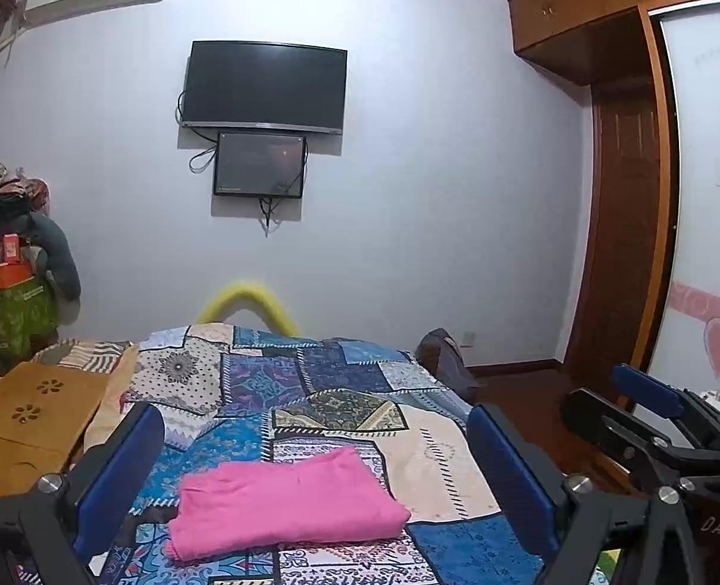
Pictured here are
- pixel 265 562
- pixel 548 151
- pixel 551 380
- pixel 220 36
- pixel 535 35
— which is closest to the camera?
pixel 265 562

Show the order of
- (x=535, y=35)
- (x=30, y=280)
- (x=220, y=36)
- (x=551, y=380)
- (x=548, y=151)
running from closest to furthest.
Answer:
(x=30, y=280), (x=220, y=36), (x=535, y=35), (x=548, y=151), (x=551, y=380)

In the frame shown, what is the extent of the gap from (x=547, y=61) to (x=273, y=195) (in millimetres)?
1881

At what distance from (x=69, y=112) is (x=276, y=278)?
1371 mm

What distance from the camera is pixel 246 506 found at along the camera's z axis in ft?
1.177

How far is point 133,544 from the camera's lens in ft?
1.011

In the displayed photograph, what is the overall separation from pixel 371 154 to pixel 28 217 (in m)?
1.616

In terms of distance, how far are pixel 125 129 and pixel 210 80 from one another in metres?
0.459

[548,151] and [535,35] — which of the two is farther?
[548,151]

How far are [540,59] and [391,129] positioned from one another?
1178 mm

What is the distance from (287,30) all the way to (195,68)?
1.593 feet

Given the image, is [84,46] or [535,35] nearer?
[84,46]

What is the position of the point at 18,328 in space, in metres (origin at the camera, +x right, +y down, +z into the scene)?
(-1.360, 0.135, 0.980)

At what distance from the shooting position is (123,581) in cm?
23.9

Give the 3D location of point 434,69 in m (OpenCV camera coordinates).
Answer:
(0.428, -1.172, 1.654)

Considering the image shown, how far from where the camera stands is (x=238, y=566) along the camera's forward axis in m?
0.272

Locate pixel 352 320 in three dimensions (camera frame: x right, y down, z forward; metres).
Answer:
(-0.037, 0.142, 1.858)

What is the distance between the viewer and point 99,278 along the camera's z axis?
1.419 m

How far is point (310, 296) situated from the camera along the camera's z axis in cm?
176.1

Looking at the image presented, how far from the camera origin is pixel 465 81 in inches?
67.55

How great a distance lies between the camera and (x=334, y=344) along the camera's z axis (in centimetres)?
104.1

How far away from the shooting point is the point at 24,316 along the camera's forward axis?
1034 millimetres
